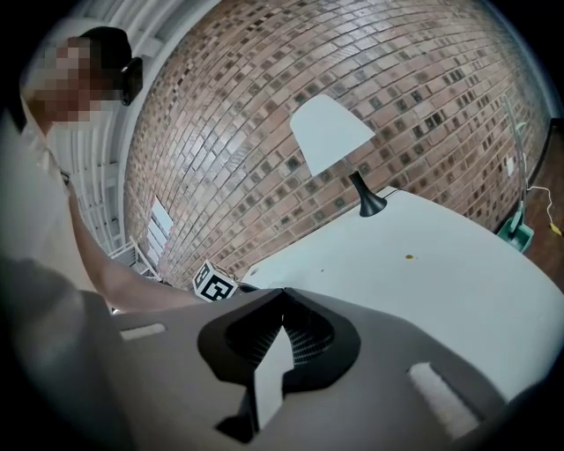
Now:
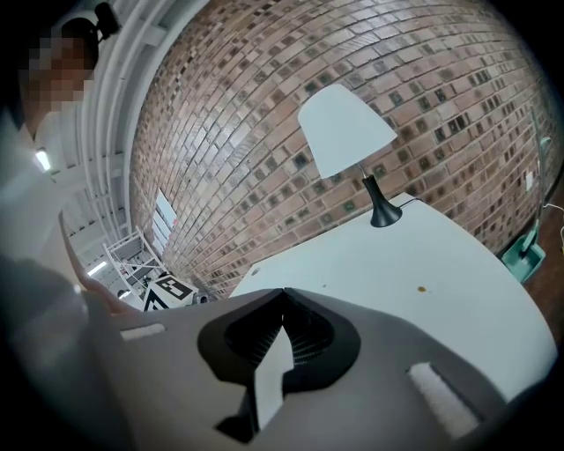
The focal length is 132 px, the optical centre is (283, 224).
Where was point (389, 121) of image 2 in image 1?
[370, 124]
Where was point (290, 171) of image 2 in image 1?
[284, 173]
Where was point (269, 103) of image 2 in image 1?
[262, 113]
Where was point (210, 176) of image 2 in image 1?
[207, 182]
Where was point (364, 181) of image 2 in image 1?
[350, 177]
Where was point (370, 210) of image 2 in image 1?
[359, 204]
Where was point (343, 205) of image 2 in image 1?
[334, 202]
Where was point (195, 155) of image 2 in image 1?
[192, 162]
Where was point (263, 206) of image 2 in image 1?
[260, 207]
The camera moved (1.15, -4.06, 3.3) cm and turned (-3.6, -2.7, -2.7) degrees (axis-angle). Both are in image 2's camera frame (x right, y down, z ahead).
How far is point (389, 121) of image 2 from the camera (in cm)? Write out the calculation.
Match in image 1: (370, 124)
Lens distortion: too large to triangulate
Estimated depth ~ 29.1 cm
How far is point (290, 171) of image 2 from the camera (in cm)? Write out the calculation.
Match in image 1: (284, 173)
Lens distortion: small
Without the rotation = (284, 173) rotated by (3.6, 2.7, 2.7) degrees = (293, 163)
Parallax in y = 163 - 171 = -8 px, too small to triangulate
Estimated depth ~ 47.5 cm
